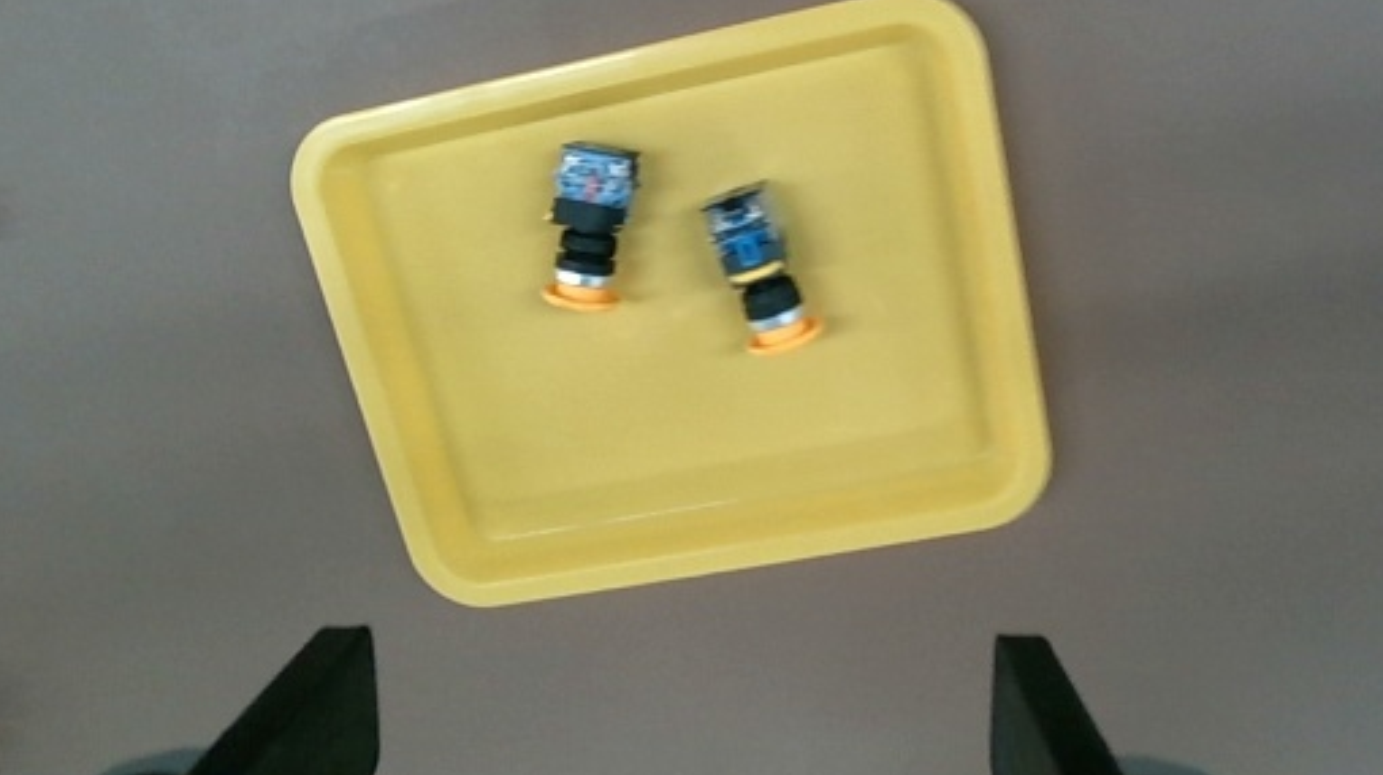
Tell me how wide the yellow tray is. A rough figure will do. about 333mm
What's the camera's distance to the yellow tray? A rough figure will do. about 561mm
